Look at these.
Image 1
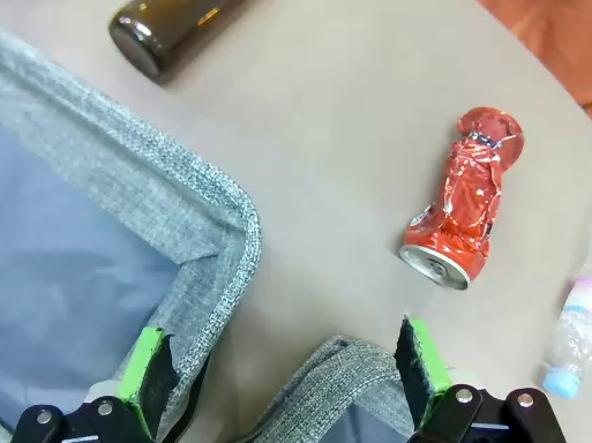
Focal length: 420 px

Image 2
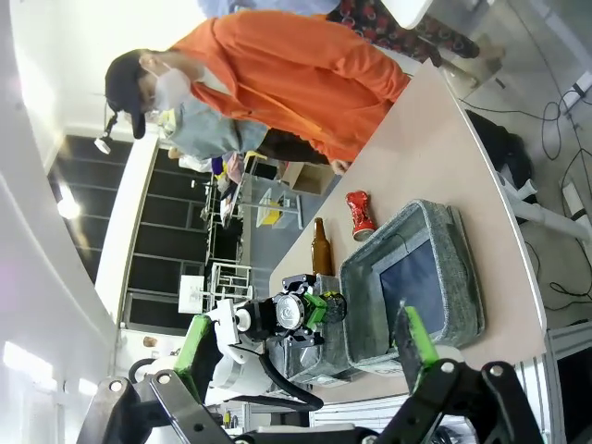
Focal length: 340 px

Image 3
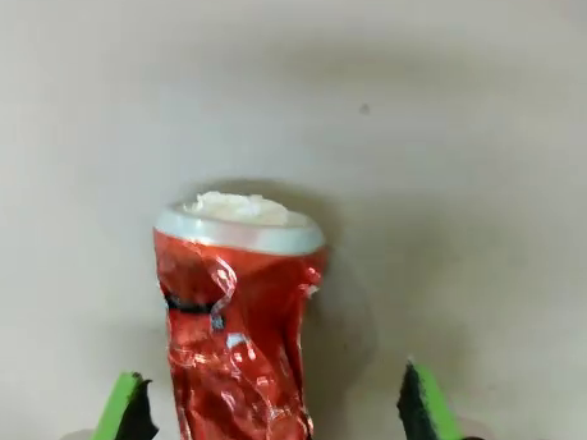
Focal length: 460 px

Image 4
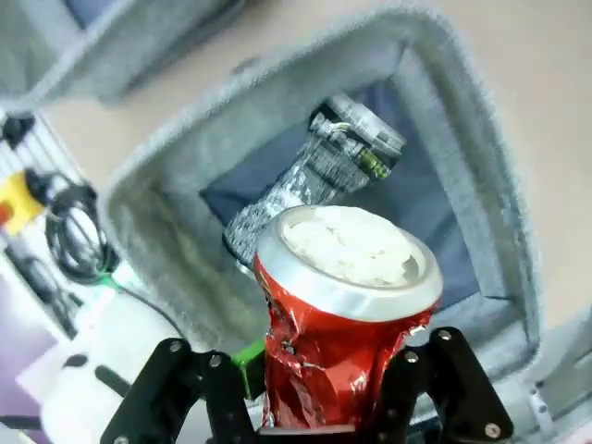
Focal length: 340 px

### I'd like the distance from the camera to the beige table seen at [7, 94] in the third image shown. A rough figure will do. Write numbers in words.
sixteen centimetres

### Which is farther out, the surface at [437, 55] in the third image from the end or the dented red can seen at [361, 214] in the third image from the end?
the surface at [437, 55] in the third image from the end

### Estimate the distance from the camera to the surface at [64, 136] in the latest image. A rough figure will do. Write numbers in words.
twenty-four centimetres

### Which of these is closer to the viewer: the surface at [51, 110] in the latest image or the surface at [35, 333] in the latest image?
the surface at [51, 110] in the latest image

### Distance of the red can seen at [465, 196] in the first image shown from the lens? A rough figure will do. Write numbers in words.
twenty-five centimetres

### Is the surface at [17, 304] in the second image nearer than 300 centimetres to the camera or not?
yes

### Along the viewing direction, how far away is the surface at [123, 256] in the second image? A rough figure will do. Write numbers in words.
five hundred forty-two centimetres

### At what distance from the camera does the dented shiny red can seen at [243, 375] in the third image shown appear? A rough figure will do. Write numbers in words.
thirteen centimetres

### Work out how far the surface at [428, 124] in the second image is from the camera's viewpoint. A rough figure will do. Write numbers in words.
sixty centimetres

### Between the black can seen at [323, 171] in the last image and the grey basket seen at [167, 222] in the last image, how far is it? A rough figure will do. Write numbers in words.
twelve centimetres

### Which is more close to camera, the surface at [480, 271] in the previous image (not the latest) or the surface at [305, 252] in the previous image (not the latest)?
the surface at [305, 252] in the previous image (not the latest)

